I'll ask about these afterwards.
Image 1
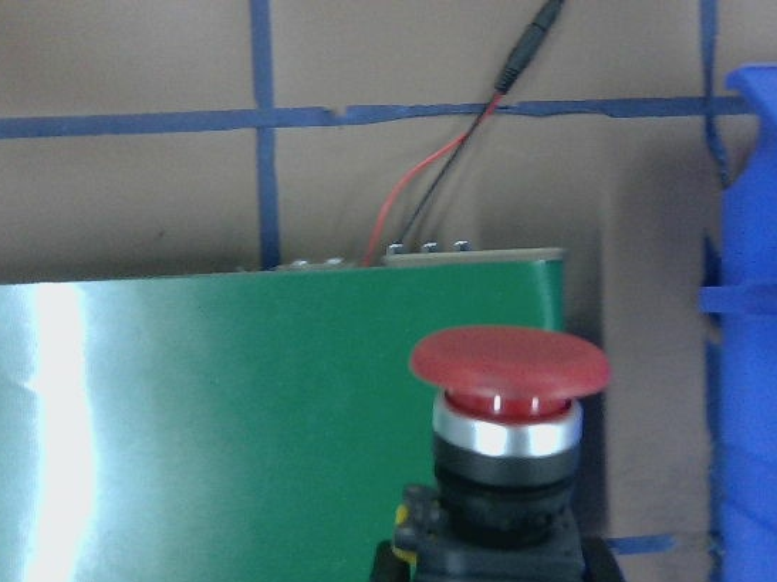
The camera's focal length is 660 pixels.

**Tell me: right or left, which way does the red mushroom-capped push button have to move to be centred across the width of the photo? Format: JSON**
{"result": "left"}

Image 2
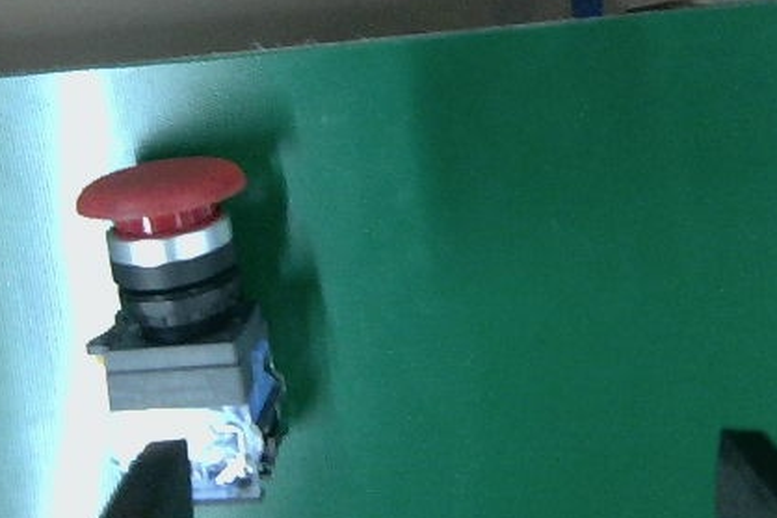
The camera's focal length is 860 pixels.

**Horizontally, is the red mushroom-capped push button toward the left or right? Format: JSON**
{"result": "left"}

